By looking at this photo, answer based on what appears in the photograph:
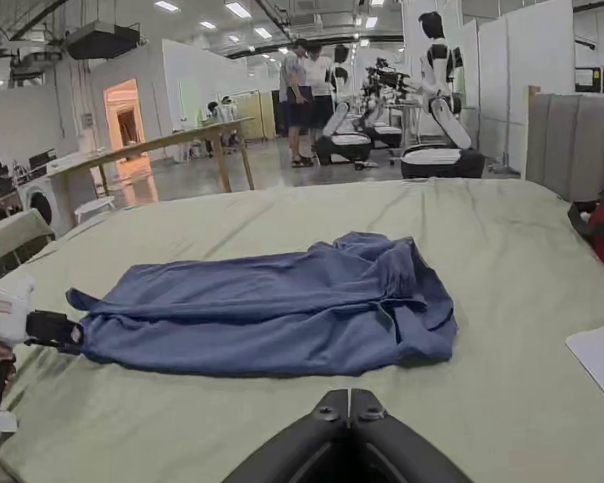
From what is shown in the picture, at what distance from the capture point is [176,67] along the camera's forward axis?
6.503m

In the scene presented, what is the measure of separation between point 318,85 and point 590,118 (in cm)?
359.5

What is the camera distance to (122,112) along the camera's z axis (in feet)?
21.729

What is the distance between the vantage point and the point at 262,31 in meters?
7.092

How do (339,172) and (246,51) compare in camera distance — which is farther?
(246,51)

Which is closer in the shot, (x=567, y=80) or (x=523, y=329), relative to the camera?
(x=523, y=329)

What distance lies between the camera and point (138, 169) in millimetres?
7003

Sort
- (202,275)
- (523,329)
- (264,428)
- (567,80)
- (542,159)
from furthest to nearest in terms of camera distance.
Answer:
(567,80) > (542,159) > (202,275) > (523,329) > (264,428)

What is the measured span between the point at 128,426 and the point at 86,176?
3.072m

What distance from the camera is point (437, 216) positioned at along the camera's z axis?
724 millimetres

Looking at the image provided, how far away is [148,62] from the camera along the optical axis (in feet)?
19.900

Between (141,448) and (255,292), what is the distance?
29.8 cm

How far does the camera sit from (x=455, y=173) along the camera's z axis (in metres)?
2.263

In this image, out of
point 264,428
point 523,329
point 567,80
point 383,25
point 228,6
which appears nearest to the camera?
point 264,428

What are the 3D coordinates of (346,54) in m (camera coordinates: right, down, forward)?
(0.481, -2.377, 3.480)

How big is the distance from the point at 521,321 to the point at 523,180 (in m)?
0.848

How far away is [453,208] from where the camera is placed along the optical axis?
2.508 ft

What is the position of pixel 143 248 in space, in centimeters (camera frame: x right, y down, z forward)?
(-45.1, 1.3, 81.6)

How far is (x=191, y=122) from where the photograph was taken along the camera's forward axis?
713.0 cm

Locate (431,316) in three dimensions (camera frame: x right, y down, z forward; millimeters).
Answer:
(166, 98, 369)

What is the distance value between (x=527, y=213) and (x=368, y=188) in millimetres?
527

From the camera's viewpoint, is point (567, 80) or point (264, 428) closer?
point (264, 428)

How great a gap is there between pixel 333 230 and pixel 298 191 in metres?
0.429
